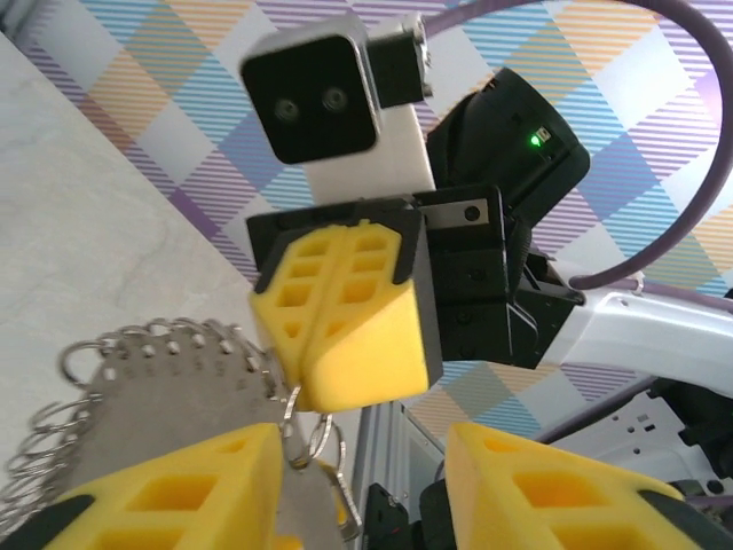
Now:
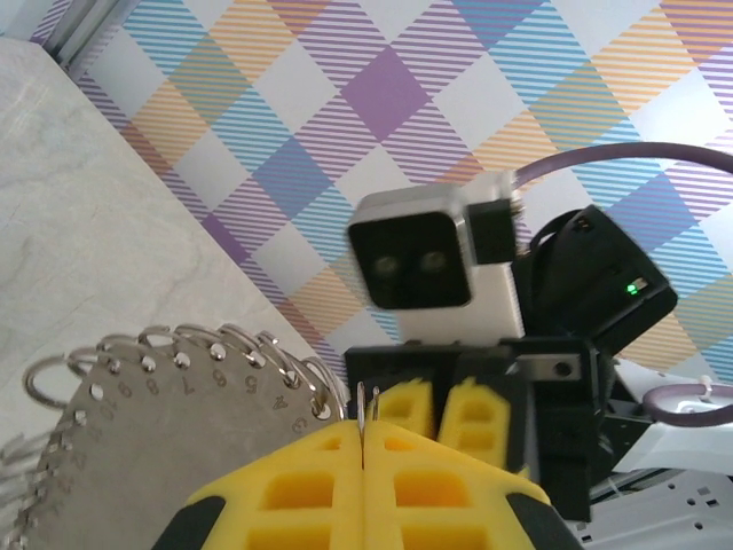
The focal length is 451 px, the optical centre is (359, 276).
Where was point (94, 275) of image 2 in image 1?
[54, 252]
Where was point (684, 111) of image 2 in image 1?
[646, 70]
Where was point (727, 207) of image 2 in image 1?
[688, 166]
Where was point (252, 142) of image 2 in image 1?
[216, 113]
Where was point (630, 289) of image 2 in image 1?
moved
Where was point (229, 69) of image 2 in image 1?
[187, 36]
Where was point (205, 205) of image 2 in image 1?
[171, 180]
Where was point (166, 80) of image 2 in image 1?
[122, 49]
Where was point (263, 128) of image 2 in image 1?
[226, 98]
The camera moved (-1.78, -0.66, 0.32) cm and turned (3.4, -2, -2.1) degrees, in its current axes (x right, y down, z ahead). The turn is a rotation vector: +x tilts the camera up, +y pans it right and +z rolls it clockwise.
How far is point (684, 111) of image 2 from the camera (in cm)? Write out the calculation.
Match in image 1: (646, 70)
Lens distortion: small
Corrected for the turn = (646, 70) rotated by (-3.4, 2, 2.1) degrees = (668, 108)
Disparity in x = 668 - 684 = -16 px
Pixels from centre = 668 - 359 = 309 px
Depth = (focal length · move right - pixels from centre · move ahead) / disparity = (451 · (-1.78) - 309 · 0.32) / (-16) = (-802.78 - 98.88) / (-16) = -901.66 / (-16) = 56.4 cm
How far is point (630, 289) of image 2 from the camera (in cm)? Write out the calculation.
Match in image 1: it moved, so can't triangulate
Depth ≈ 21.6 cm
